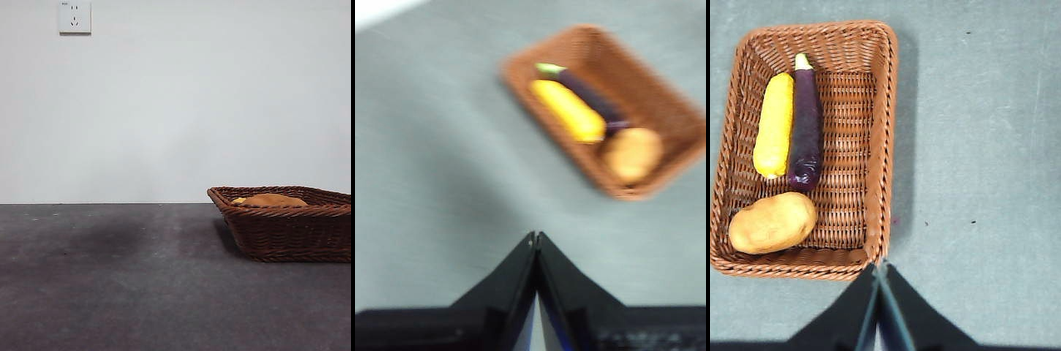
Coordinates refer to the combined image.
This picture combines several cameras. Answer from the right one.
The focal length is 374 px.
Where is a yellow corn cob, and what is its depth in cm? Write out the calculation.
Location: (775, 124)
Edges: (759, 122), (791, 127)
Span in pixels = √((791 − 759)² + (127 − 122)²) = 32 px
Actual span ≈ 3.7 cm
Depth = focal length × actual span / span in pixels = 374 × 3.7 / 32 = 43.2 cm
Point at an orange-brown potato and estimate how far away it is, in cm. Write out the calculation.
Location: (773, 221)
Edges: (728, 235), (817, 213)
Span in pixels = √((817 − 728)² + (235 − 213)²) = 92 px
Actual span ≈ 9.2 cm
Depth = focal length × actual span / span in pixels = 374 × 9.2 / 92 = 37.4 cm
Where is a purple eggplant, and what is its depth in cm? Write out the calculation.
Location: (807, 125)
Edges: (803, 191), (810, 68)
Span in pixels = √((810 − 803)² + (191 − 68)²) = 123 px
Actual span ≈ 15.0 cm
Depth = focal length × actual span / span in pixels = 374 × 15.0 / 123 = 45.6 cm
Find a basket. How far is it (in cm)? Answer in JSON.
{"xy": [881, 141], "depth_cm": 40.1}
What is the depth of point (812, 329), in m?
0.083
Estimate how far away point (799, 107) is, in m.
0.434
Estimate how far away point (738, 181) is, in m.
0.429
